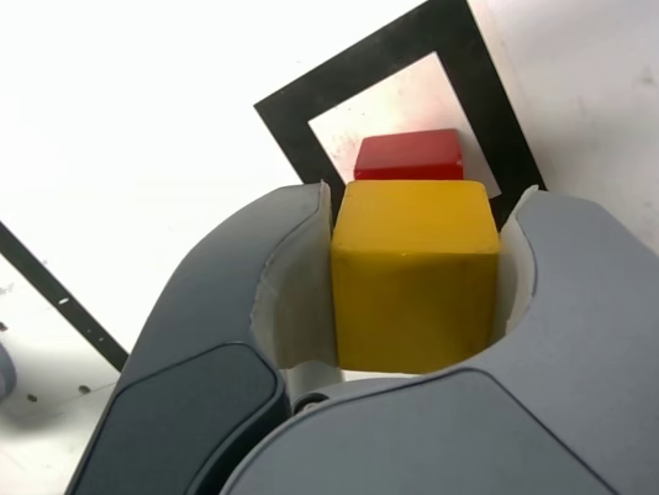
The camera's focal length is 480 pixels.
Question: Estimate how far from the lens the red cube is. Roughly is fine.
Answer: 7 in

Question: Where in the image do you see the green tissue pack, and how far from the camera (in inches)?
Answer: not found

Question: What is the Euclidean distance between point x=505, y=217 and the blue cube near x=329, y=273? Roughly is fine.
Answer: not in view

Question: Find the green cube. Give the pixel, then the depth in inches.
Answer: not visible

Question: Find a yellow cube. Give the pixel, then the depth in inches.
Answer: x=414, y=273, 4 in

